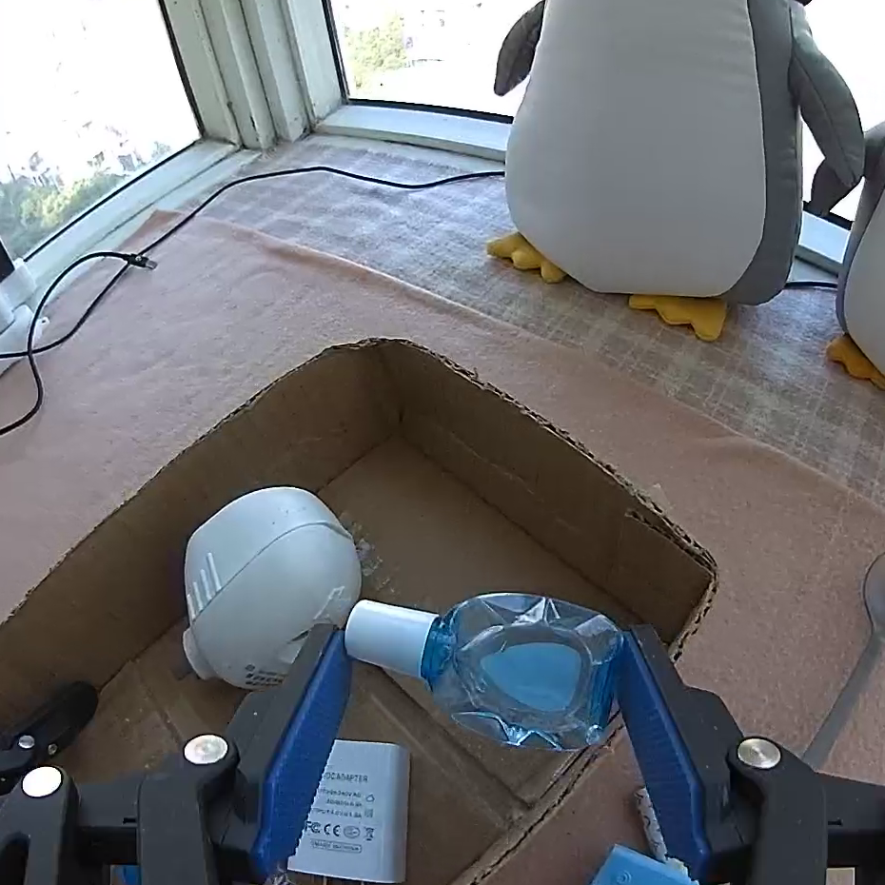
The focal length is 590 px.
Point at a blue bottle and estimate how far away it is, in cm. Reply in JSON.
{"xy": [517, 667], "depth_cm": 10.5}
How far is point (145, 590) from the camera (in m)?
0.21
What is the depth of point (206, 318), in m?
0.35
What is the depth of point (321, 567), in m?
0.18
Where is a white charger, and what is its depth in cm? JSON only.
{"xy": [350, 815], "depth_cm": 15.7}
